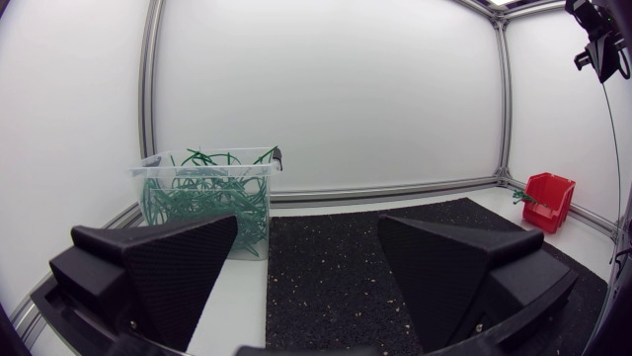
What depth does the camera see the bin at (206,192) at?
approx. 31.6 cm
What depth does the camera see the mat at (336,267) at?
approx. 32.9 cm
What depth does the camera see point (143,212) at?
approx. 31.8 cm
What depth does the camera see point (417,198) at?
approx. 65.3 cm
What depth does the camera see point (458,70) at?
approx. 63.6 cm
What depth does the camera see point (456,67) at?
approx. 63.3 cm
